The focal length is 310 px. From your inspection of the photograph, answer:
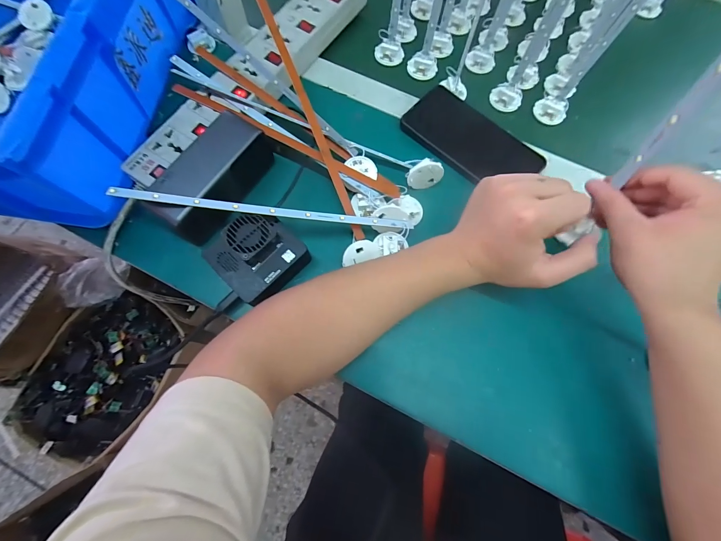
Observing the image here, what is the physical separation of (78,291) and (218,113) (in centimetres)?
70.3

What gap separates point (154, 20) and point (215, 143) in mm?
190

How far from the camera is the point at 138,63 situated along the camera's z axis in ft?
1.11

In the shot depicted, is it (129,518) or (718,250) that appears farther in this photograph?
(718,250)

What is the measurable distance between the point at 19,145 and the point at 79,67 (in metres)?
0.09

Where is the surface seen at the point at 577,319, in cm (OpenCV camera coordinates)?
(20.9, 4.8, 29.5)

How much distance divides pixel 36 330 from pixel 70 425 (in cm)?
24.9

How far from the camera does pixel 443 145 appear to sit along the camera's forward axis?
0.39 m

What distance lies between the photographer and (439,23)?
1.303 feet

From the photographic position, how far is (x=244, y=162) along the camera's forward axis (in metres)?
0.31

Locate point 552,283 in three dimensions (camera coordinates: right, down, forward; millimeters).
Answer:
(150, 10, 239)

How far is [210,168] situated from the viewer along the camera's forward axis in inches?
11.44

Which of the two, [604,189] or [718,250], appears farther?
[604,189]

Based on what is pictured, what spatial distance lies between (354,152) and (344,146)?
14 millimetres

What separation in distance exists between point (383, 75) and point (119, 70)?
29.7 centimetres

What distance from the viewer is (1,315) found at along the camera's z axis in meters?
0.83

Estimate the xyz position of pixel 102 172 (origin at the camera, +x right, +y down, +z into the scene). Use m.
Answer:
(-0.265, -0.101, 0.315)

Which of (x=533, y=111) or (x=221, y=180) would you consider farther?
(x=533, y=111)

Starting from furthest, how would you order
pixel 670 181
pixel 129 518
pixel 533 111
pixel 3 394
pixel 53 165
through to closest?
pixel 3 394 → pixel 533 111 → pixel 53 165 → pixel 670 181 → pixel 129 518

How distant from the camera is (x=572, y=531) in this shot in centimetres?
90.0

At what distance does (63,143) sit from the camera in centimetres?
26.3

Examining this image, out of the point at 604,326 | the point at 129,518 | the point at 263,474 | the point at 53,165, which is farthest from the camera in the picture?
the point at 604,326

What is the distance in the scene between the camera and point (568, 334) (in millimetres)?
296
